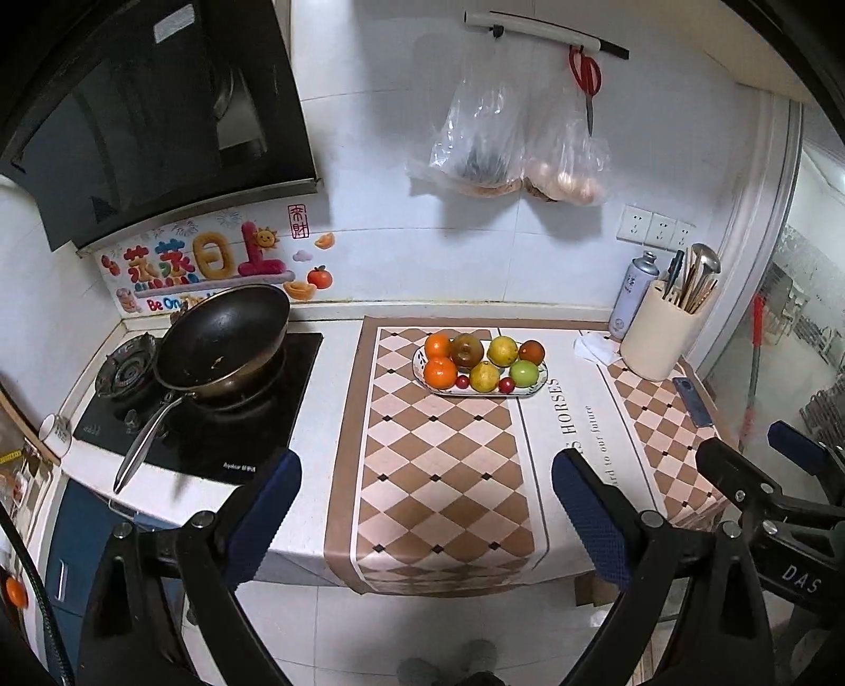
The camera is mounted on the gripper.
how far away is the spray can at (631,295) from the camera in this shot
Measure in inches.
26.4 inches
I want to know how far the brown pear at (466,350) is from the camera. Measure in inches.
23.0 inches
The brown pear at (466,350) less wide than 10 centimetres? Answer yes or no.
yes
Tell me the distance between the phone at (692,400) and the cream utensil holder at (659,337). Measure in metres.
0.201 metres
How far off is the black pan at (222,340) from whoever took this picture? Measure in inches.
24.3 inches
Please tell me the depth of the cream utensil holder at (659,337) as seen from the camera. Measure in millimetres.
577 millimetres
